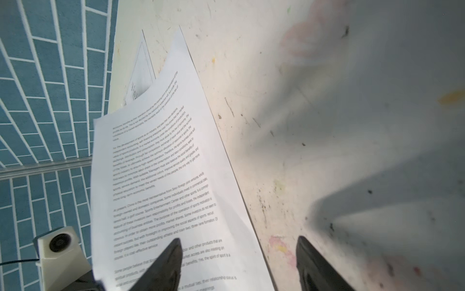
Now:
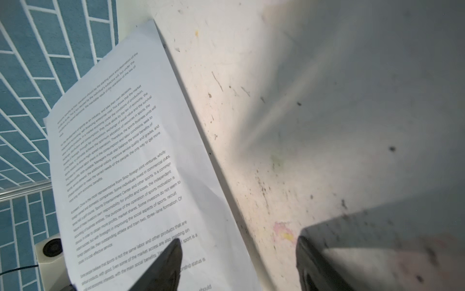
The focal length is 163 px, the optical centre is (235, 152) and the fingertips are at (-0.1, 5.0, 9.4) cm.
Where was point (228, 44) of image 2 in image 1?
[245, 80]
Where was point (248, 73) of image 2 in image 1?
[261, 109]
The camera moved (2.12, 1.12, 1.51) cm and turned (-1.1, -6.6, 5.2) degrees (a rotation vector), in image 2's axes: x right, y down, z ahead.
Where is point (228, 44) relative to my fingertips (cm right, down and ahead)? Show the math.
In image 1: (245, 80)
Lens distortion: small
Without the rotation = (245, 80) rotated by (1.1, 6.6, -5.2) degrees = (257, 74)
Parallax in y = 74 - 44 = 30 px
Pixels from centre = 74 - 152 = -78 px
Depth = (focal length * move down - pixels from centre * move ahead) / parallax = (163 * 1.12 - (-78) * 1.51) / 30 = (182.56 - (-117.78)) / 30 = 300.34 / 30 = 10.0 cm
Right of the camera ~ -0.4 cm
Down from the camera ~ -6.2 cm
Offset = (right, down, depth) - fingertips = (-0.4, -6.2, 10.0) - (-0.1, 5.0, 9.4) = (-0.3, -11.2, 0.6) cm
Between the fingers? no
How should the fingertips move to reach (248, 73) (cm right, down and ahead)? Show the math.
In image 1: (261, 109)
Lens distortion: small
Without the rotation = (261, 109) rotated by (1.1, 6.6, -5.2) degrees = (277, 101)
Parallax in x = 277 - 248 = 29 px
Pixels from centre = 277 - 235 = 42 px
Depth = (focal length * move right - pixels from centre * move ahead) / parallax = (163 * 2.12 - 42 * 1.51) / 29 = (345.56 - 63.42) / 29 = 282.14 / 29 = 9.7 cm
Right of the camera ~ 0.8 cm
Down from the camera ~ -4.4 cm
Offset = (right, down, depth) - fingertips = (0.8, -4.4, 9.7) - (-0.1, 5.0, 9.4) = (0.9, -9.4, 0.3) cm
Between the fingers? no
